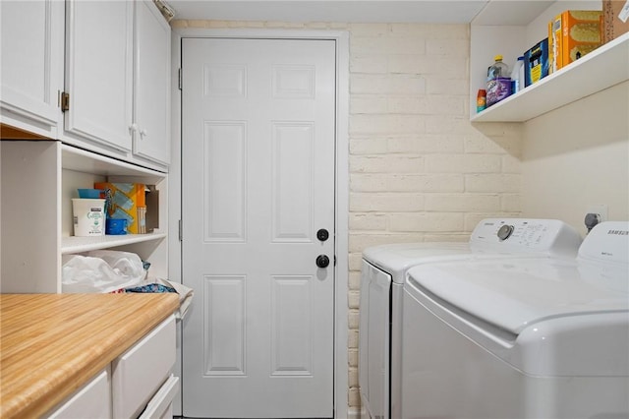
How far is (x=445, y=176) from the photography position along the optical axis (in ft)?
7.09

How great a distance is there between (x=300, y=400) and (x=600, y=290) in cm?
172

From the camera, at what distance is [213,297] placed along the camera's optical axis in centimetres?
212

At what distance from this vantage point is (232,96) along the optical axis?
83.6 inches

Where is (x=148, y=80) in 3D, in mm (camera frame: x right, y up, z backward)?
(-740, 578, -1762)

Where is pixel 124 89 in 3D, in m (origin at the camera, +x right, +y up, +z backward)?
(-0.73, 0.46, -1.51)

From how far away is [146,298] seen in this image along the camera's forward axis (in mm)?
1128

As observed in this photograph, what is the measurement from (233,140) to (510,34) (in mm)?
1601

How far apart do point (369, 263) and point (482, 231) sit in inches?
24.1

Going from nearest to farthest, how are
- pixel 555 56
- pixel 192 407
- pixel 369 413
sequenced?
pixel 555 56
pixel 369 413
pixel 192 407

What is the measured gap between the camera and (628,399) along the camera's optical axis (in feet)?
1.99

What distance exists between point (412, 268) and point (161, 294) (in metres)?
0.79

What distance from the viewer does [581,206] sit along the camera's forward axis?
66.9 inches

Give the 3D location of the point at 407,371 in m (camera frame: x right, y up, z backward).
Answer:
(0.29, -0.50, -1.22)

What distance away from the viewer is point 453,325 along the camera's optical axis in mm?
850

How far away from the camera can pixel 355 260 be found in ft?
6.99

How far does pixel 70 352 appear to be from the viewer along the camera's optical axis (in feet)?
2.26

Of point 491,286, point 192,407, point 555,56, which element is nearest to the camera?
point 491,286

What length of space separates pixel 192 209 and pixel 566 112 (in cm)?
189

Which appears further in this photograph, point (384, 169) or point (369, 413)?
point (384, 169)

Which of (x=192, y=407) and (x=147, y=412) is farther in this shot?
(x=192, y=407)

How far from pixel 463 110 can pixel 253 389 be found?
1889 mm
